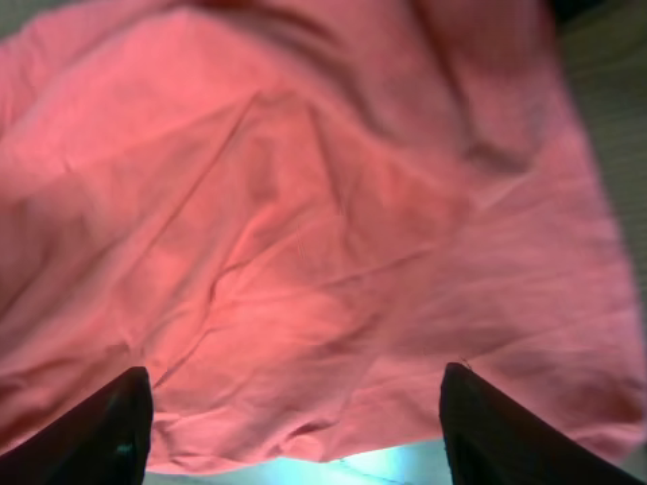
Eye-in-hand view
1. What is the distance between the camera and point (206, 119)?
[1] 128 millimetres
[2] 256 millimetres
[2]
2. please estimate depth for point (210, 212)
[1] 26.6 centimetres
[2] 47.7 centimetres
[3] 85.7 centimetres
[1]
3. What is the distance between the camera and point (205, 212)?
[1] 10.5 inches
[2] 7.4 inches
[1]
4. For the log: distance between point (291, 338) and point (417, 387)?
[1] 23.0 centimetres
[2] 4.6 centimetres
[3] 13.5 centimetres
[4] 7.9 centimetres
[4]
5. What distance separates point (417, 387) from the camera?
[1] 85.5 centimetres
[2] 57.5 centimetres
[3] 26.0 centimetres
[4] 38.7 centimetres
[3]
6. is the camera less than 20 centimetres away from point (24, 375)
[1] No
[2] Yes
[1]
